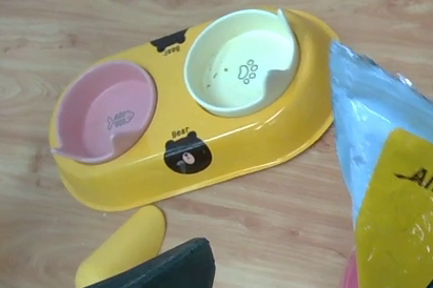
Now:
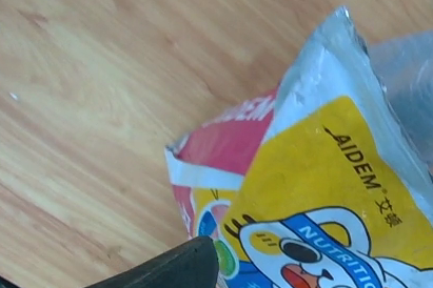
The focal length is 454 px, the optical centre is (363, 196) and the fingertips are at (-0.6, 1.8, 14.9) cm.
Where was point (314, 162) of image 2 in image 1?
[408, 218]
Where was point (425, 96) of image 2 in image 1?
out of view
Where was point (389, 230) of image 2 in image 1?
out of view
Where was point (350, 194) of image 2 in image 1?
out of view
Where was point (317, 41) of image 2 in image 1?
[340, 95]
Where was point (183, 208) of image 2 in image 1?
out of view
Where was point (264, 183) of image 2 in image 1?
[377, 271]
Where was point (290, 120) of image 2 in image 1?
[362, 188]
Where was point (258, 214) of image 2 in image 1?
out of view
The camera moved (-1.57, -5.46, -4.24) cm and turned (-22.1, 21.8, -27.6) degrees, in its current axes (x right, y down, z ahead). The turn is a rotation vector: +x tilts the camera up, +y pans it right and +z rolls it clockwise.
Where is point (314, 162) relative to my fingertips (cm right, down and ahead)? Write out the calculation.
Same point in image 1: (408, 218)
Lens distortion: small
Without the rotation = (408, 218) rotated by (22.1, -21.8, 27.6) degrees = (263, 15)
Shift in y = 15 - 162 = -147 px
Pixels from centre = 15 - 196 = -181 px
Depth = (focal length * move down - pixels from centre * move ahead) / shift = (454 * (-5.46) - (-181) * (-4.24)) / (-147) = (-2478.84 - 767.44) / (-147) = -3246.28 / (-147) = 22.1 cm
Right of the camera = (x - centre x) * depth / focal length = (314 - 363) * 22.1 / 454 = -2.4 cm
Down from the camera = (y - centre y) * depth / focal length = (162 - 196) * 22.1 / 454 = -1.7 cm
From the fingertips = (right, down, depth) - fingertips = (-2.4, -1.7, 22.1) - (-0.6, 1.8, 14.9) = (-1.8, -3.5, 7.2) cm
Would closing now pinch that exact spot? no
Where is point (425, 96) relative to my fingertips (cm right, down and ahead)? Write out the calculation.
Same point in image 1: out of view, so can't triangulate
Depth ≈ 29.8 cm
Right of the camera = (x - centre x) * depth / focal length = (425 - 363) * 29.8 / 454 = 4.1 cm
Down from the camera = (y - centre y) * depth / focal length = (96 - 196) * 29.8 / 454 = -6.6 cm
From the fingertips = (right, down, depth) - fingertips = (4.1, -6.6, 29.8) - (-0.6, 1.8, 14.9) = (4.7, -8.4, 14.9) cm
Would closing now pinch that exact spot? no
